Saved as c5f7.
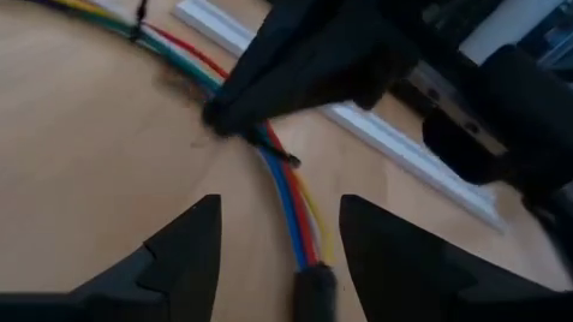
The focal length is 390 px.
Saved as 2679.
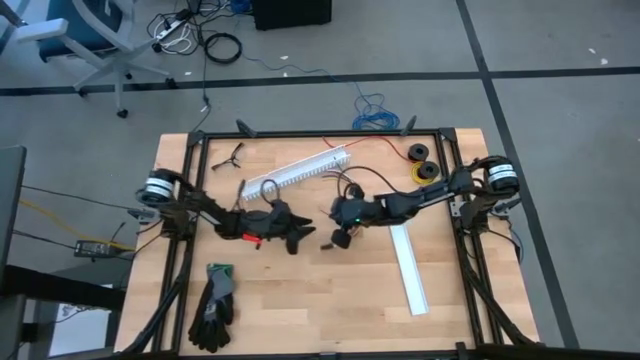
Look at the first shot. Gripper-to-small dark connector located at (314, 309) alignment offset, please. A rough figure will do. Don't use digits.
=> One inch right; three inches down
